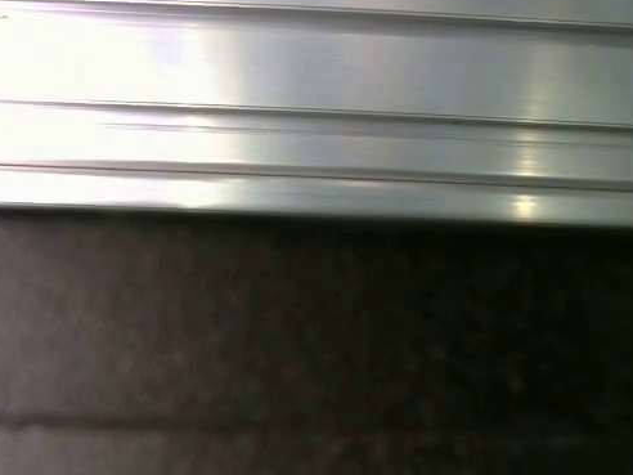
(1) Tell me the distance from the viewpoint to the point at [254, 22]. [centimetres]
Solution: about 20.4cm
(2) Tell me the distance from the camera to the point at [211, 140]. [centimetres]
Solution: about 21.0cm
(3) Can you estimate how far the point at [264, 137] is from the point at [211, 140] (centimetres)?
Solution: about 2.2cm
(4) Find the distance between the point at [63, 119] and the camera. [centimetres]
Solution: about 21.2cm
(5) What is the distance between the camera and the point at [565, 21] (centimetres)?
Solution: about 19.6cm
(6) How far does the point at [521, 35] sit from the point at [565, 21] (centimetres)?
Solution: about 1.7cm
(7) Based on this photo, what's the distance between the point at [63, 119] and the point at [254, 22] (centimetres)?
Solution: about 8.6cm
